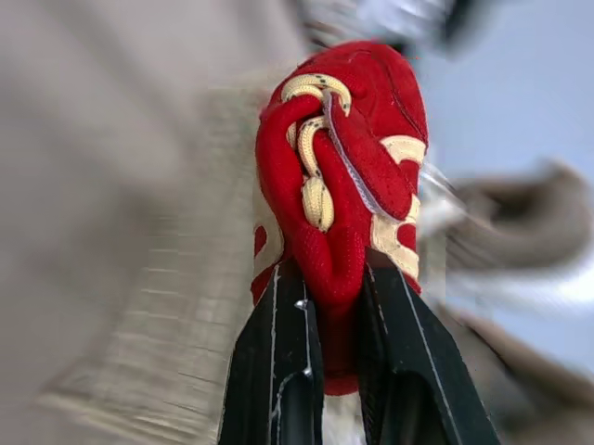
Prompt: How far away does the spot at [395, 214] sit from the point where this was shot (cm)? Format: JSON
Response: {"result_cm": 8.9}

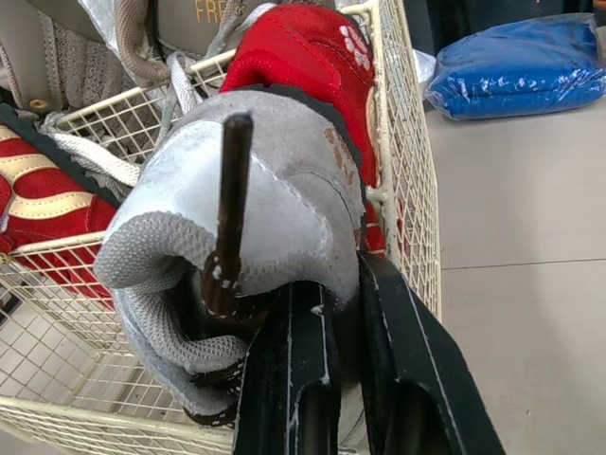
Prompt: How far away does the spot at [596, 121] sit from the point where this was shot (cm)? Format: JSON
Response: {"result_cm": 32.3}

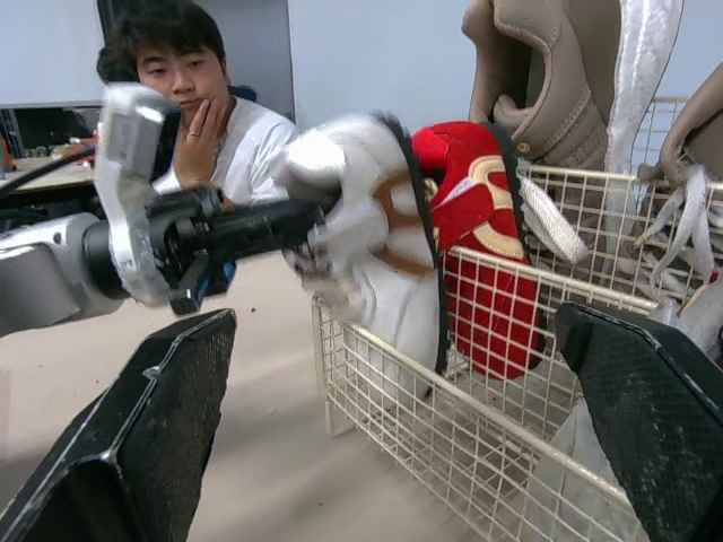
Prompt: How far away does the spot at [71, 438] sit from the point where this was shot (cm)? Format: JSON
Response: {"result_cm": 5.9}

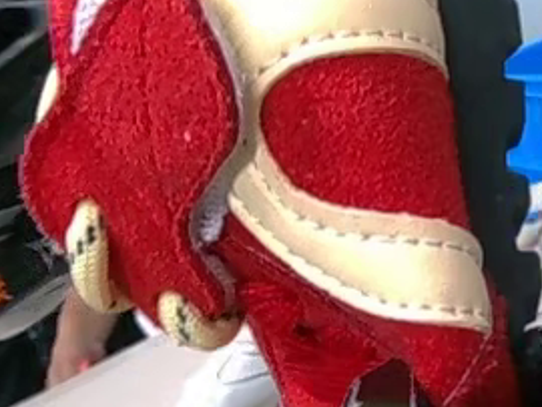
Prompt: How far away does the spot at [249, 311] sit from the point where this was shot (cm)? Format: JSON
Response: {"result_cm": 10.1}

